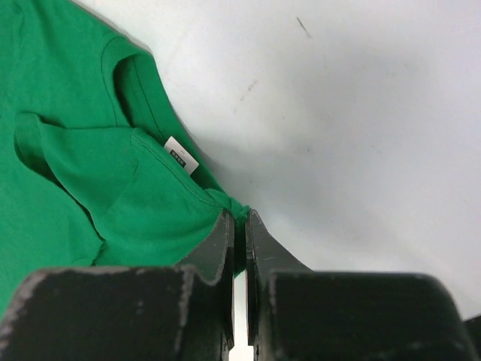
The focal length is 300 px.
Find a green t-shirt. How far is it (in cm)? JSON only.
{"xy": [94, 192], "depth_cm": 23.0}
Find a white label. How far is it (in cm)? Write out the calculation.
Position in the image: (173, 147)
Edges: (166, 141), (194, 169)
Span in pixels = √((194 − 166)² + (169 − 141)²) = 40 px
Real span ≈ 2.6 cm
Distance = focal length × real span ÷ span in pixels = 300 × 2.6 ÷ 40 = 19.5 cm
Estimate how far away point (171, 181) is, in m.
0.183
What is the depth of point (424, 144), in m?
0.142
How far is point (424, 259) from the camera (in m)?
0.158
